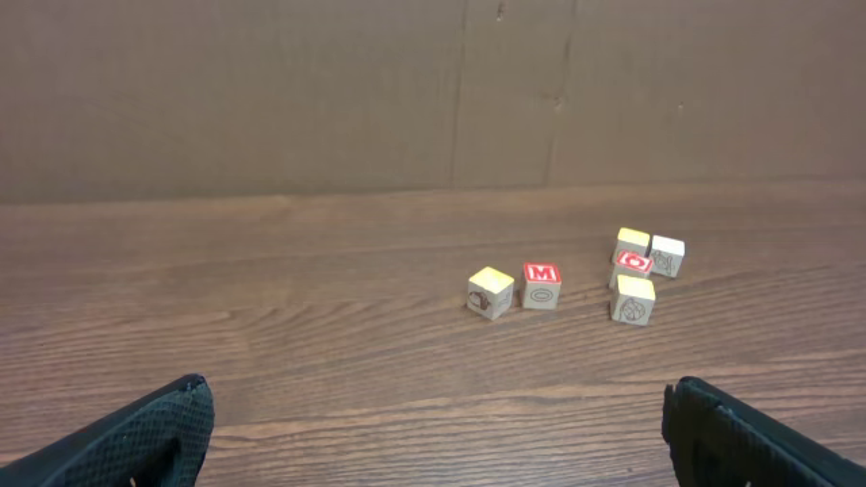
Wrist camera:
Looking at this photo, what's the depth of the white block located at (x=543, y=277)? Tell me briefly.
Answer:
Roughly 39.0 cm from the viewpoint.
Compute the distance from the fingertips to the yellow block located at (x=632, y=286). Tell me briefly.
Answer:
roughly 33.8 cm
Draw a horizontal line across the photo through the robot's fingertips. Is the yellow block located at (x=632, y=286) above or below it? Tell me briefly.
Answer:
In the photo, the yellow block located at (x=632, y=286) is above the robot's fingertips.
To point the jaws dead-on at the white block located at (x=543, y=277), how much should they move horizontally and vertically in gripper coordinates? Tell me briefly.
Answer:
The gripper should go 9.6 cm right and 12.6 cm down.
